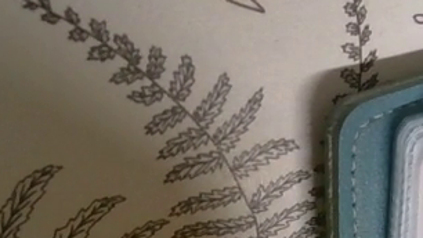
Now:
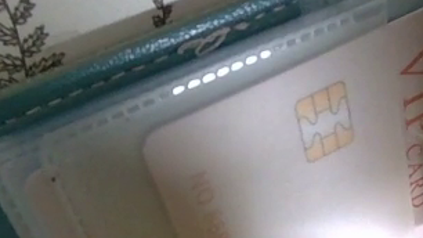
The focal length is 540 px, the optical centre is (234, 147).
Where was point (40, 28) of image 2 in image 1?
[375, 75]
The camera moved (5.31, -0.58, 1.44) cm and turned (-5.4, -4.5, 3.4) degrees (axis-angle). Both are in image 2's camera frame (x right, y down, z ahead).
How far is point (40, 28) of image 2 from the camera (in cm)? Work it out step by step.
Same point in image 1: (375, 75)
Lens distortion: small
With the camera's turn undone = (375, 75) rotated by (5.4, 4.5, -3.4) degrees = (418, 10)
Disparity in x = 418 - 40 = 378 px
Pixels from centre = 418 - 234 = 184 px
Depth = (focal length · move right - pixels from centre · move ahead) / disparity = (540 · 5.31 - 184 · 1.44) / 378 = (2867.4 - 264.96) / 378 = 2602.44 / 378 = 6.9 cm
